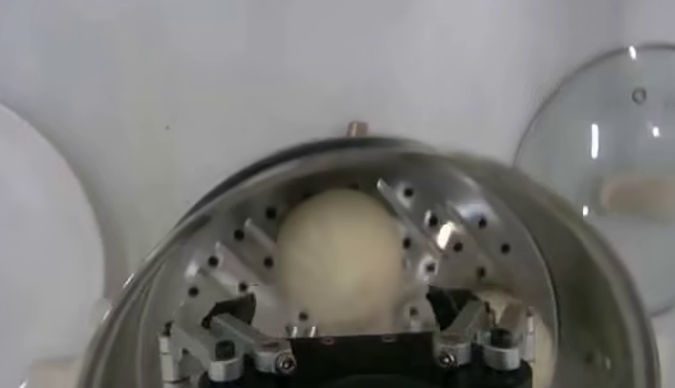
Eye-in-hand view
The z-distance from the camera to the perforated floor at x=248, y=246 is 24.8 cm.
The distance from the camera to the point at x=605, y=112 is 44.5 cm.
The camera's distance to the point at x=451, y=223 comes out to 26.0 cm.
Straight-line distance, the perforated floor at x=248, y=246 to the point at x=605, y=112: 40.0 cm.
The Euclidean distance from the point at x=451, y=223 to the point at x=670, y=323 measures 42.5 cm.
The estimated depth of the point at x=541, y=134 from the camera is 43.7 cm.
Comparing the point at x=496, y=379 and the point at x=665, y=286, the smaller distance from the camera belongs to the point at x=496, y=379.
